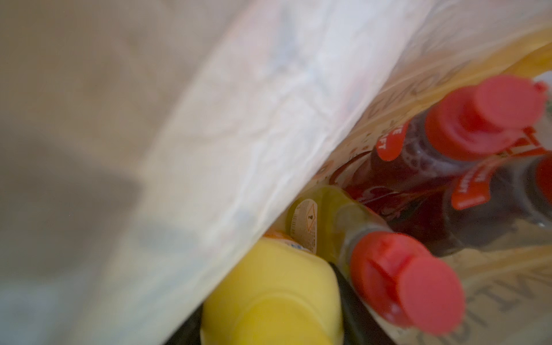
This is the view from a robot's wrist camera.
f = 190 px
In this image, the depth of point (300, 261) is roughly 0.071 m.
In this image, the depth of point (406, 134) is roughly 0.109 m.
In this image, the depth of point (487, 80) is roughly 0.084 m.
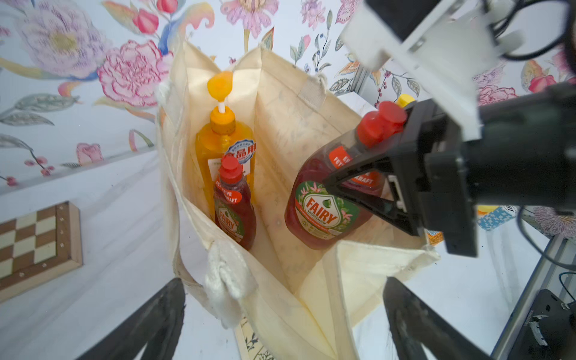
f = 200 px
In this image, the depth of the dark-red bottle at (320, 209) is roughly 0.216 m.
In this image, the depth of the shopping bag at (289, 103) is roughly 0.281 m.
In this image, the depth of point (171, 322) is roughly 0.085 m.
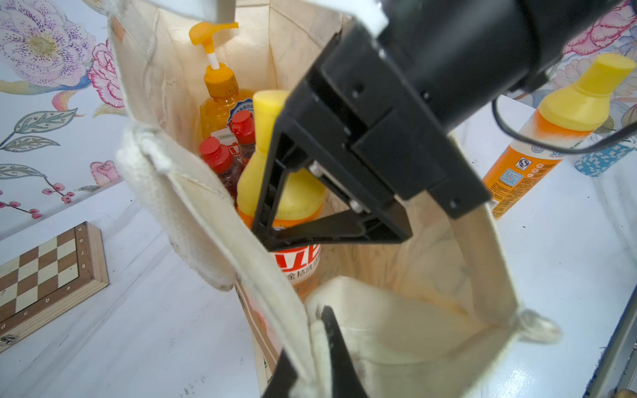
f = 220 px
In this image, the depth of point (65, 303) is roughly 0.327 m.
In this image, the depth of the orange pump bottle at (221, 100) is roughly 0.261 m.
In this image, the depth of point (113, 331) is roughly 0.318 m.
